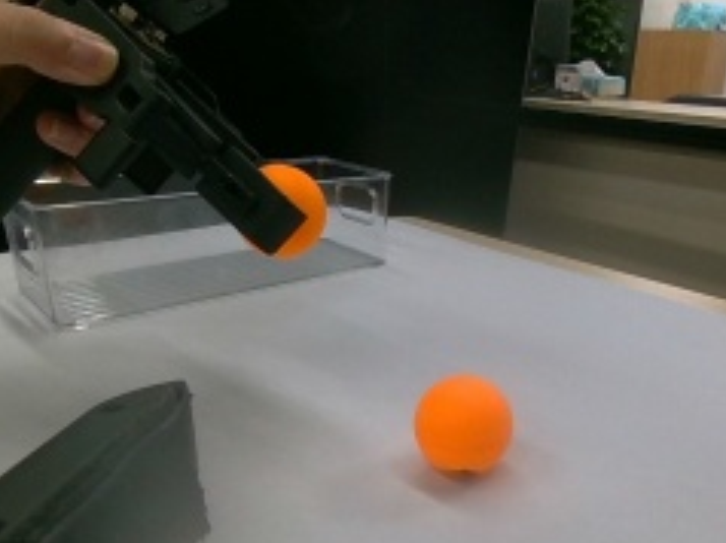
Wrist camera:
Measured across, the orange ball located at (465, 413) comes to 0.036 metres.
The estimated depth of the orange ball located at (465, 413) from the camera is 0.250 metres.
